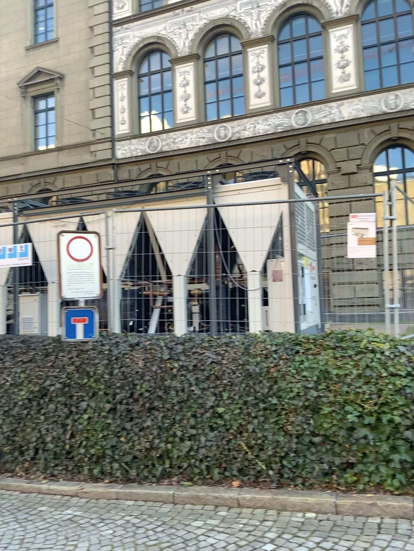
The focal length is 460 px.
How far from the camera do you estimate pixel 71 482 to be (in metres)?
4.74

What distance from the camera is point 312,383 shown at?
412 cm

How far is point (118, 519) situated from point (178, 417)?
3.41 feet

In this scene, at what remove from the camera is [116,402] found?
191 inches

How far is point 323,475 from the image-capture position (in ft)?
13.1

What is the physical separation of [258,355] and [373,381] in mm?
1061

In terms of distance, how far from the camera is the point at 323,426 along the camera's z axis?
399 cm

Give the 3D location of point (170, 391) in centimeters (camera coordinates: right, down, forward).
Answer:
(-36, 124, 464)

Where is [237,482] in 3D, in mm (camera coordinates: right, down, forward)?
(290, 1986, 4270)

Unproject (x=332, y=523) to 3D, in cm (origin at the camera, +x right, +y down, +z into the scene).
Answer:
(97, 195, 351)

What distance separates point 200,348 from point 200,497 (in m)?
1.37

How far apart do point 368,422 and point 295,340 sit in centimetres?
98

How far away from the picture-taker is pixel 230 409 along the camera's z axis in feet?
14.3

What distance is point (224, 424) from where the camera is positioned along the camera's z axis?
435 cm

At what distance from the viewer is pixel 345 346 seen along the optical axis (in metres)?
4.17

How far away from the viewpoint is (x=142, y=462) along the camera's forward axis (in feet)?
15.3
